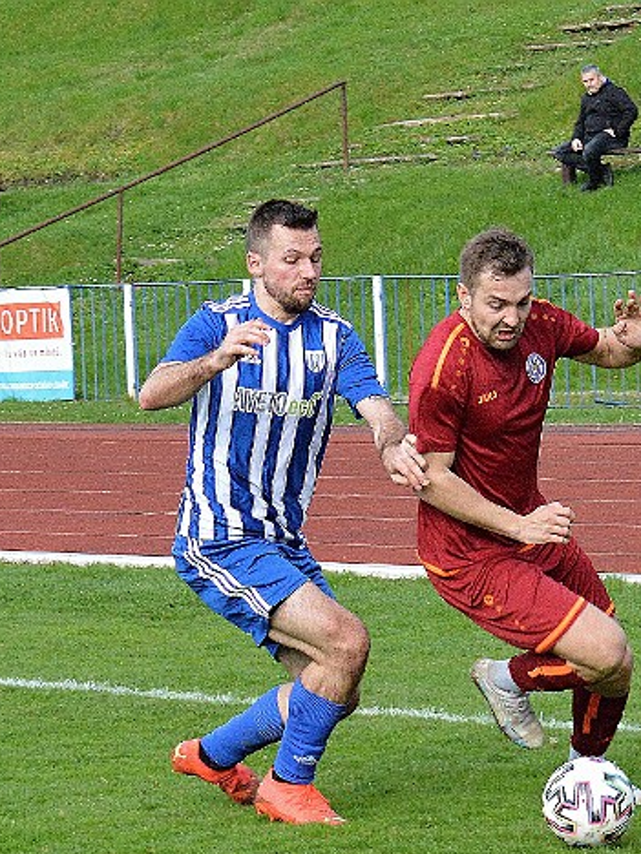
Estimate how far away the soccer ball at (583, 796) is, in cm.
691.8
